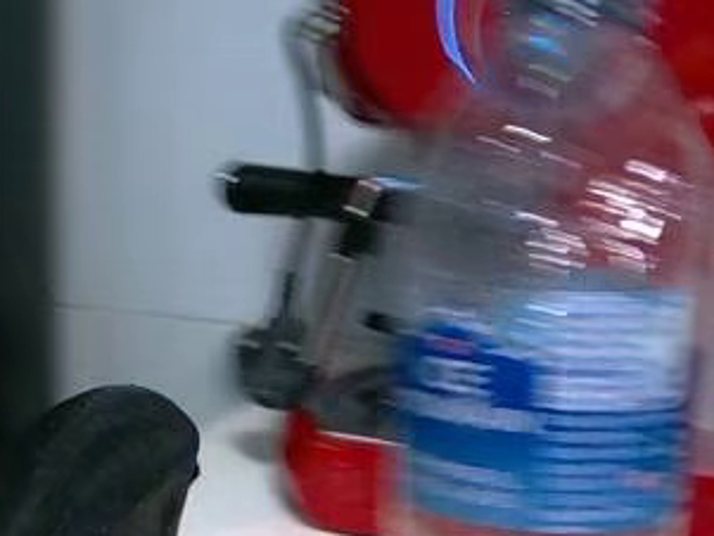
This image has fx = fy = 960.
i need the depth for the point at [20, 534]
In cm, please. Approximately 6.7cm
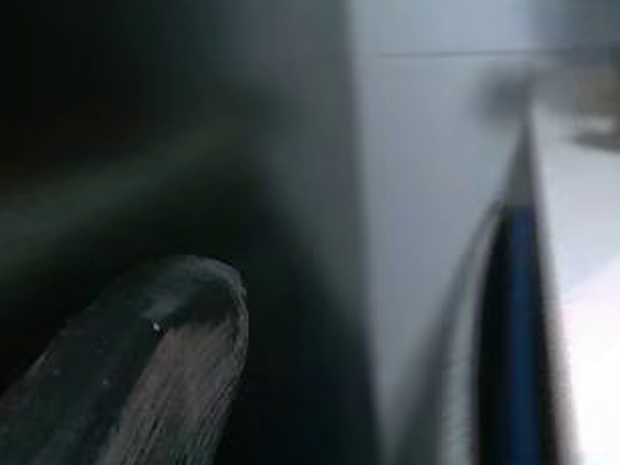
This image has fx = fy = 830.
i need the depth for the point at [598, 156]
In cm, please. Approximately 45.9cm
